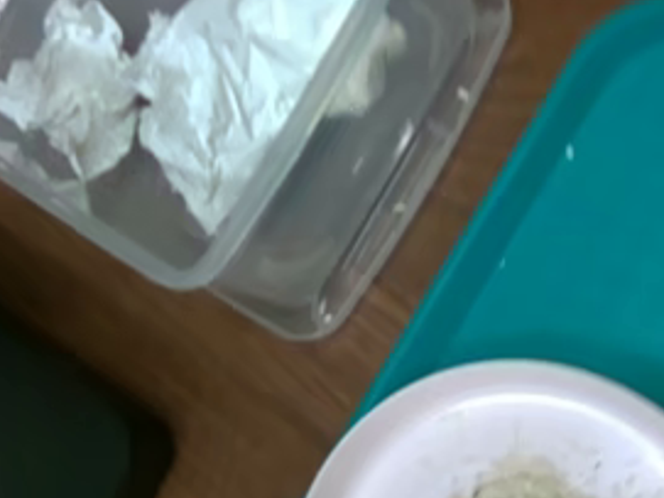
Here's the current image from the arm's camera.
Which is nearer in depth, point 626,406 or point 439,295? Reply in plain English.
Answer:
The nearer one is point 626,406.
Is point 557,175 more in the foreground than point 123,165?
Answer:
yep
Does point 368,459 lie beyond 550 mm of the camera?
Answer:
nope
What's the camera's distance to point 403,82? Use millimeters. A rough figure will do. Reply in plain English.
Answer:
Around 371 mm.
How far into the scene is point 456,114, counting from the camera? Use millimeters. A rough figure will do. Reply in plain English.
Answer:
That's 366 mm.
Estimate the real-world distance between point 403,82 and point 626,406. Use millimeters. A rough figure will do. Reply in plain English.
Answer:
The distance is about 176 mm.
